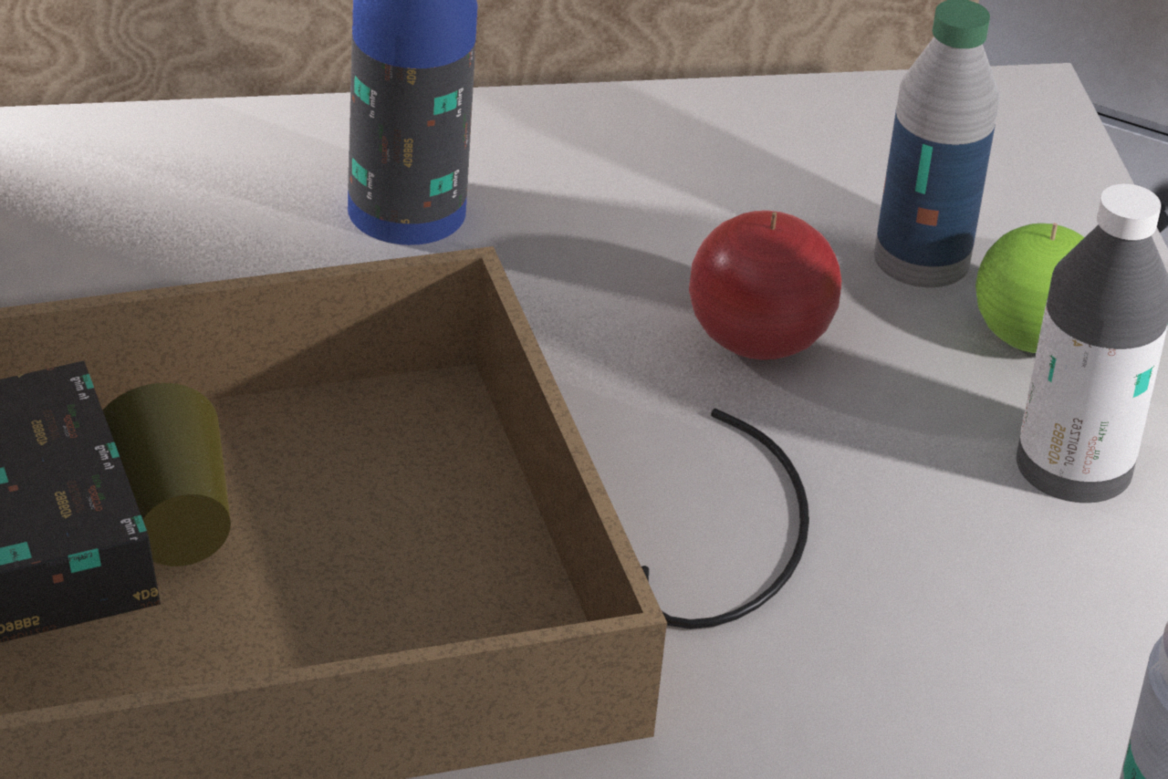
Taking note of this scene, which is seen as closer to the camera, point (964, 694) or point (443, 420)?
point (964, 694)

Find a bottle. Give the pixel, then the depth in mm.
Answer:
[939, 153], 1798 mm

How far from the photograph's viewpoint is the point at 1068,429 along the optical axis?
5.544ft

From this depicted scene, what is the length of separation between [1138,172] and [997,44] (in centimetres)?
17.3

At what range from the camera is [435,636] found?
1.60 metres

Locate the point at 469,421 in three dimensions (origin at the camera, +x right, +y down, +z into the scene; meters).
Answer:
(-0.061, 0.017, 1.730)

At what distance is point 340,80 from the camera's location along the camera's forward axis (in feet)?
7.28

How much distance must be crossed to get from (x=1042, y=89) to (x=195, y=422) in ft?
2.16

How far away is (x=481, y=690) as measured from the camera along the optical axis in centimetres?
150.5

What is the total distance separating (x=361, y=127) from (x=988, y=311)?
14.31 inches

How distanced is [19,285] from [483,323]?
26.7 cm

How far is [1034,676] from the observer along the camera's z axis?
1611mm

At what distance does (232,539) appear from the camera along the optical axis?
64.76 inches

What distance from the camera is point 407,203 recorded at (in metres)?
1.84

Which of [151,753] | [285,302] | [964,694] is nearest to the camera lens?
[151,753]

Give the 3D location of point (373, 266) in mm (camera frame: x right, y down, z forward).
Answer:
(-111, -65, 1711)

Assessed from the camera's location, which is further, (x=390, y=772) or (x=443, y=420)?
(x=443, y=420)

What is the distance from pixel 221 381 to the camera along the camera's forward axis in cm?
172.5
